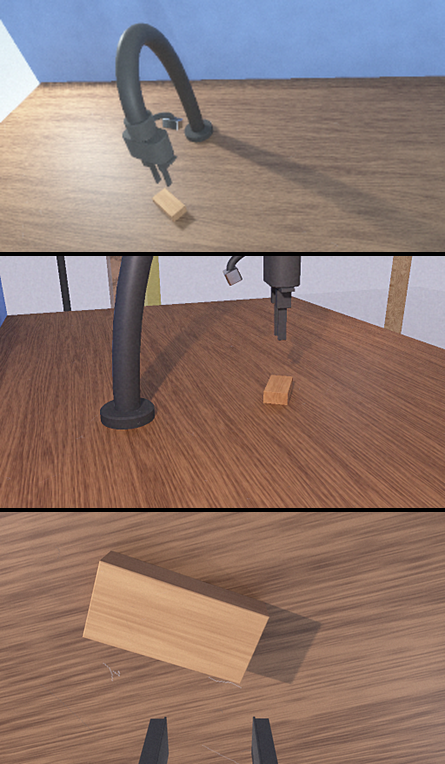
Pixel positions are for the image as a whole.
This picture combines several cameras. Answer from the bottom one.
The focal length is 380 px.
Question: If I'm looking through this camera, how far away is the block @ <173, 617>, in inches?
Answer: 8 inches

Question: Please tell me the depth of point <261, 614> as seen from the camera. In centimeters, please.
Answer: 20 centimeters

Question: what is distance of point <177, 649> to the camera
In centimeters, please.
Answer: 21 centimeters

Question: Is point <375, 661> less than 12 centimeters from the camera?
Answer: nope

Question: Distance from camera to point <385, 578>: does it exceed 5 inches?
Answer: yep

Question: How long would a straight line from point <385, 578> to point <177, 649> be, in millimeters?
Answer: 123 millimeters

